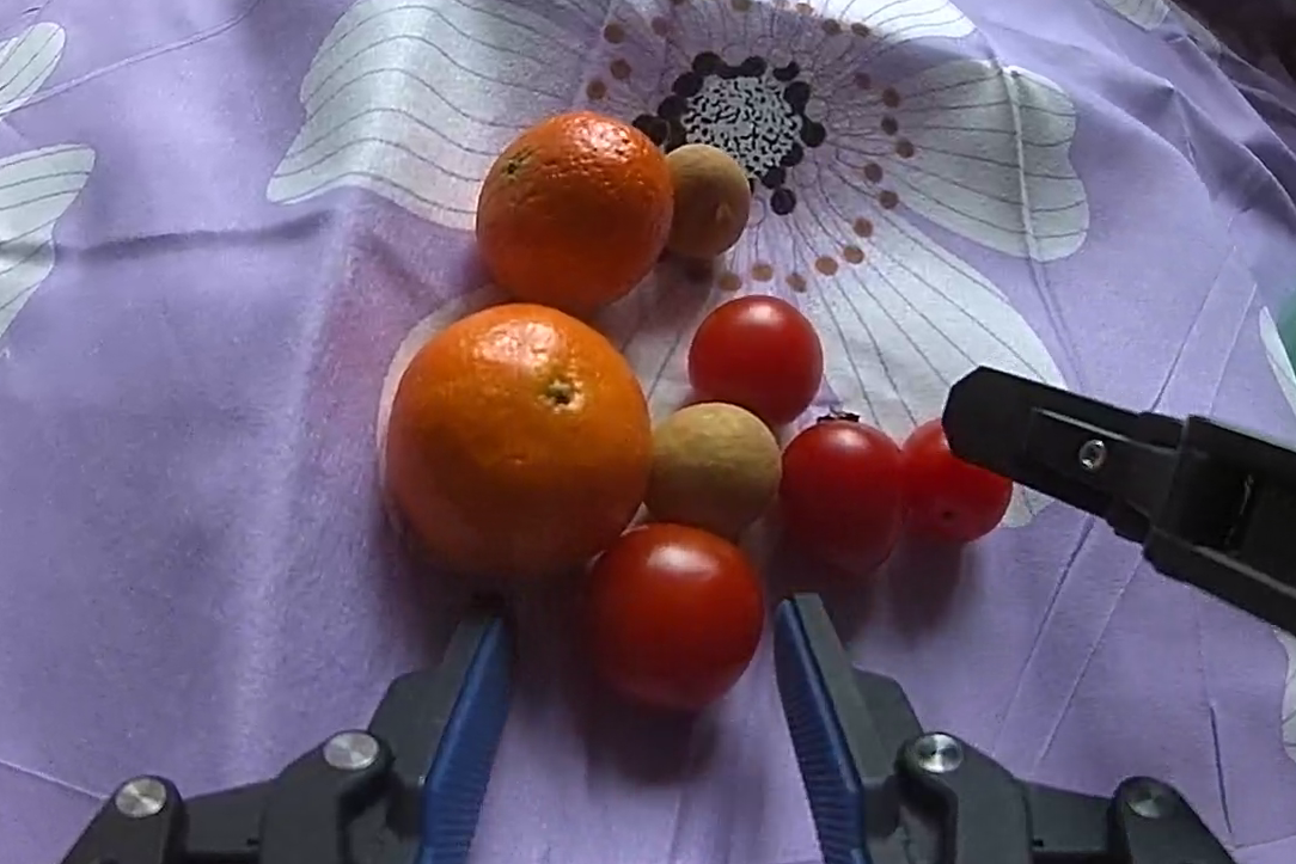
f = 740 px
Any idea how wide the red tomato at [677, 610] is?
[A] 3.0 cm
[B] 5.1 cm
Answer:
[A] 3.0 cm
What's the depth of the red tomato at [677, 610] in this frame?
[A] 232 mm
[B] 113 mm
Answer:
[B] 113 mm
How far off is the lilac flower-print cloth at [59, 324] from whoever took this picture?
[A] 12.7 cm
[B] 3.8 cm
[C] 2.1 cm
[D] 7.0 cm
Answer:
[A] 12.7 cm
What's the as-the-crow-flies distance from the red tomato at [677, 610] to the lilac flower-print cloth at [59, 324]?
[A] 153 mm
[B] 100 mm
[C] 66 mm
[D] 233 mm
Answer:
[A] 153 mm
